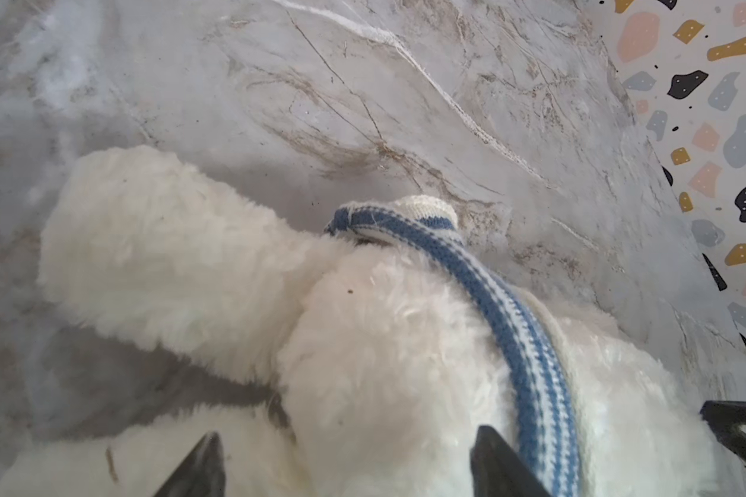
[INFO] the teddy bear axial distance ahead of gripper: 30 mm
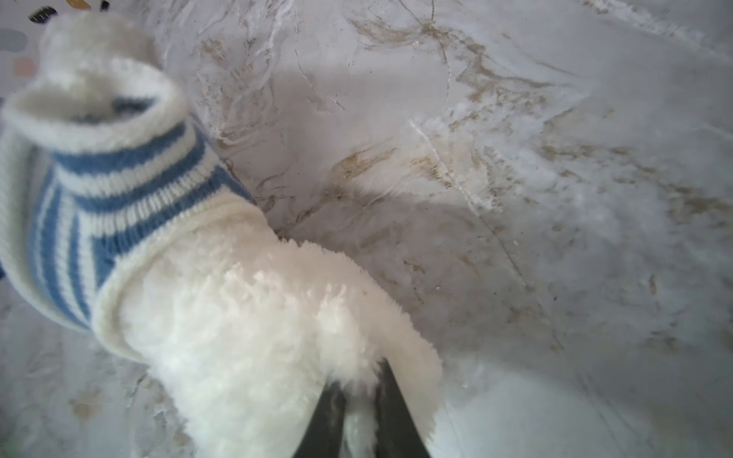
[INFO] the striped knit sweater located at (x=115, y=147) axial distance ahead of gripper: 38 mm
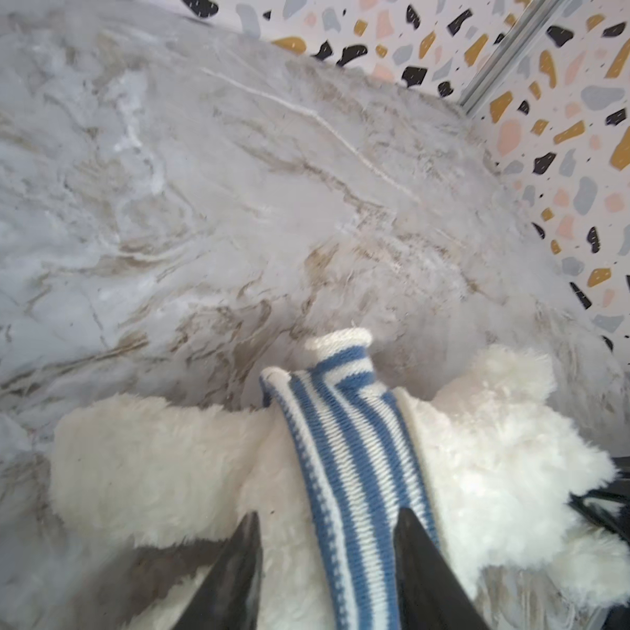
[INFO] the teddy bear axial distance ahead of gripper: 59 mm
